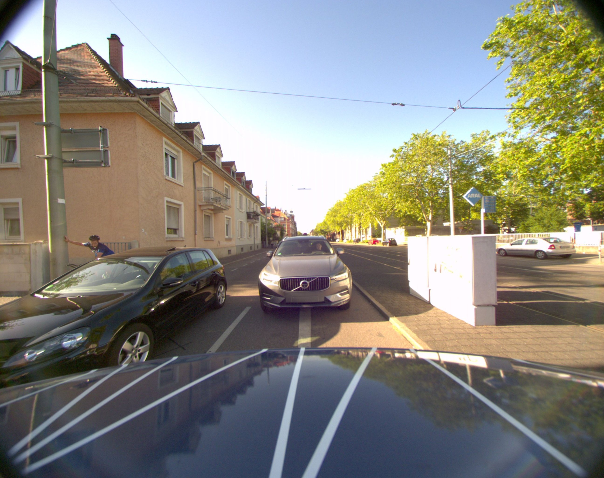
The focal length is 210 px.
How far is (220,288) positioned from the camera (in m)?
5.19

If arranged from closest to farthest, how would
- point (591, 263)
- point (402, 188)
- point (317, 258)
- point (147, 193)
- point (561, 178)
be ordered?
point (317, 258) → point (147, 193) → point (591, 263) → point (561, 178) → point (402, 188)

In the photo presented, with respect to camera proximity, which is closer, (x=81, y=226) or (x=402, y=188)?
(x=81, y=226)

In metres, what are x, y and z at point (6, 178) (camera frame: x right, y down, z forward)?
(-12.84, -2.70, 9.19)

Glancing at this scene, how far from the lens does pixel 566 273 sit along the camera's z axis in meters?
8.06

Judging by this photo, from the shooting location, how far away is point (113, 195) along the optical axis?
9172 mm

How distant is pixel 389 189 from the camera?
3292 cm

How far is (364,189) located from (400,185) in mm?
20211

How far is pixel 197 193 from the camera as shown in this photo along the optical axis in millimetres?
14433

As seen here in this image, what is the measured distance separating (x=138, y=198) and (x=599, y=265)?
23.3 meters

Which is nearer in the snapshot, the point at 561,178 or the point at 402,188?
the point at 561,178

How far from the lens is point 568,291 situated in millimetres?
5591

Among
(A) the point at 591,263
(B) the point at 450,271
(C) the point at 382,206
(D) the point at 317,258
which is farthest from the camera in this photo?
(C) the point at 382,206

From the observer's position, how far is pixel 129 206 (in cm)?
917

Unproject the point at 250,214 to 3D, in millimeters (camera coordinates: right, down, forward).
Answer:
(-6771, -3456, 27040)

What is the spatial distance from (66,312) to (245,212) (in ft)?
79.5

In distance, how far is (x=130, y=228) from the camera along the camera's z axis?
9244 mm

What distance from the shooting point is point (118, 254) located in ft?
30.3

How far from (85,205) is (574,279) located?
61.3 ft

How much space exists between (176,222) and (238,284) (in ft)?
22.3

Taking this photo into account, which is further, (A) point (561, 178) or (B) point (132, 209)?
(A) point (561, 178)

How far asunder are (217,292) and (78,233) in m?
8.91

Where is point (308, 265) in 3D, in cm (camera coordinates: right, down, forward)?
(12, 54, 468)
